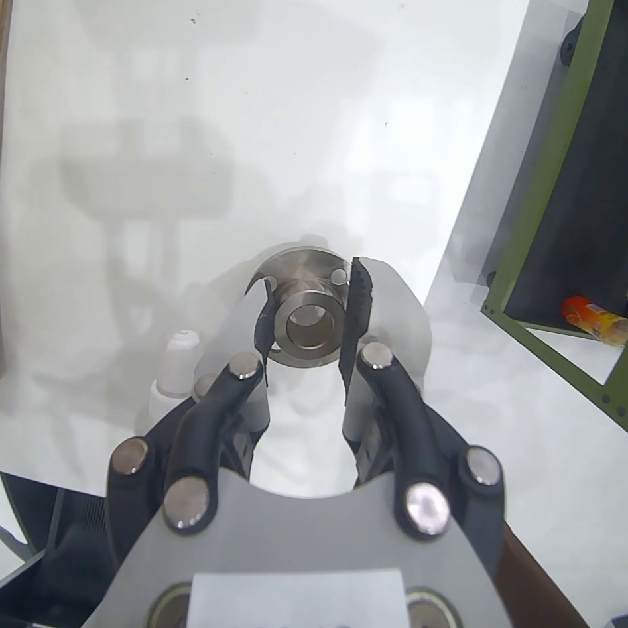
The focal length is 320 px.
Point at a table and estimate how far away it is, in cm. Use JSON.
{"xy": [233, 115], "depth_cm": 13.0}
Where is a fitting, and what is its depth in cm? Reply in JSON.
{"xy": [306, 329], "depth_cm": 12.7}
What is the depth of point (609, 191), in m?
0.62
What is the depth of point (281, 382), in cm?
16.7
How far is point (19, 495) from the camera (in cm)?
58.6
